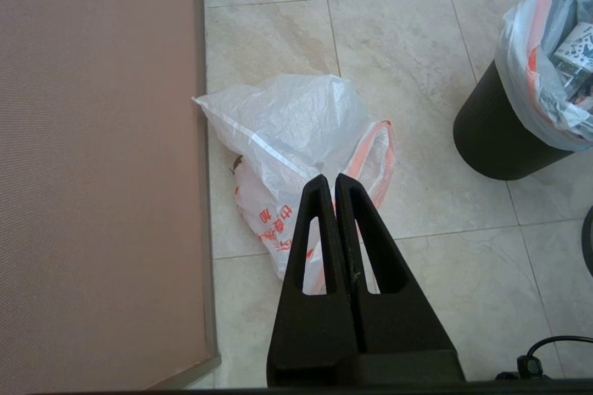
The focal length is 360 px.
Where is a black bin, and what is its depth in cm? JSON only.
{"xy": [503, 151], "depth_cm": 65.2}
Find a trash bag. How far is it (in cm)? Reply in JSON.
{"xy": [294, 122], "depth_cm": 57.5}
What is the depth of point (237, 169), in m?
0.600
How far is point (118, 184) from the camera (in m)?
0.387
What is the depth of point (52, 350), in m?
0.280
